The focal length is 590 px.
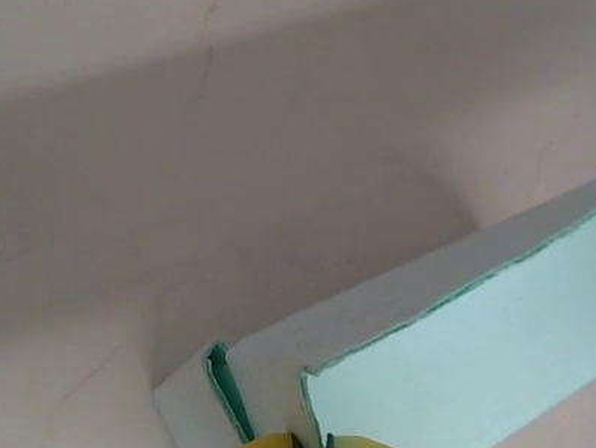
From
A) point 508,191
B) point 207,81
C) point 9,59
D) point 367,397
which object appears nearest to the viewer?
point 367,397

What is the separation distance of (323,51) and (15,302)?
15.4cm

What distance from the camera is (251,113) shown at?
23.3 centimetres

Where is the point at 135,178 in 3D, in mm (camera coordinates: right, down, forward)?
(-57, -16, 211)

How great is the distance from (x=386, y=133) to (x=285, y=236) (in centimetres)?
6.7

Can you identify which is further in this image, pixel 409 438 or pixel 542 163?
pixel 542 163

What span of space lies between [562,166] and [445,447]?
207mm

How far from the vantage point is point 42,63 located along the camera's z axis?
8.18 inches

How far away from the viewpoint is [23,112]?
0.20 m

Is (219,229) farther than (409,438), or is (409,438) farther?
(219,229)

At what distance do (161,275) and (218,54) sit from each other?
9.0cm

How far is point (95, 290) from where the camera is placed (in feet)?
0.65

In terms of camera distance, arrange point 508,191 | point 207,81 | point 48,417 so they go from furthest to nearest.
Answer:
point 508,191 > point 207,81 > point 48,417

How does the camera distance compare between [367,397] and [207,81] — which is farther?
[207,81]

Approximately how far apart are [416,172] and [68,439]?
0.17 meters

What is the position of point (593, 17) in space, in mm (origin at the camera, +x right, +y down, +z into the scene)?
(162, -113, 322)

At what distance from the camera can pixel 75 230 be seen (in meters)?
0.20

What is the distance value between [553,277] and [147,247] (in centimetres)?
13.2

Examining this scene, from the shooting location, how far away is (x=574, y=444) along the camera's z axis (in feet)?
0.84

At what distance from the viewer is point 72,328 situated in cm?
19.2

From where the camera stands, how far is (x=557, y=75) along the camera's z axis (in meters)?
0.30

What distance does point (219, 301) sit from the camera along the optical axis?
0.693 ft

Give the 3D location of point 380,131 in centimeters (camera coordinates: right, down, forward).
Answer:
(3.5, -3.9, 25.3)
